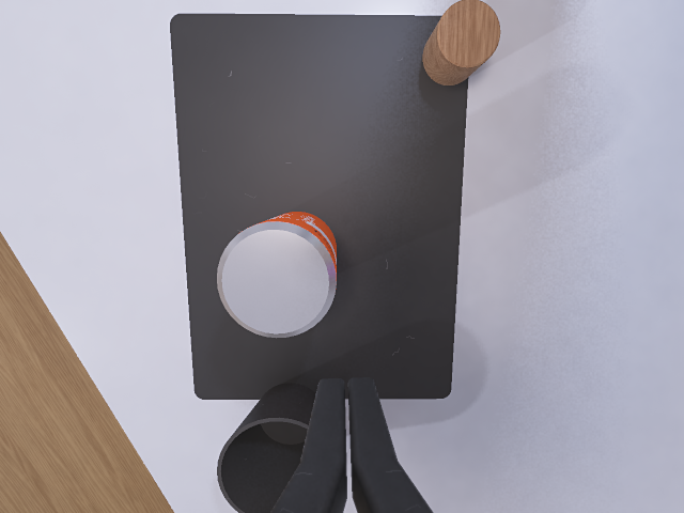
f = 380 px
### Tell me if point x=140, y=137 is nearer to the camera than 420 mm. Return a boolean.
True

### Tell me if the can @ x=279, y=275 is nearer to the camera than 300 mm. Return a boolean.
True

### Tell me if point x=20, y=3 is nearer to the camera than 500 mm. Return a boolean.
True

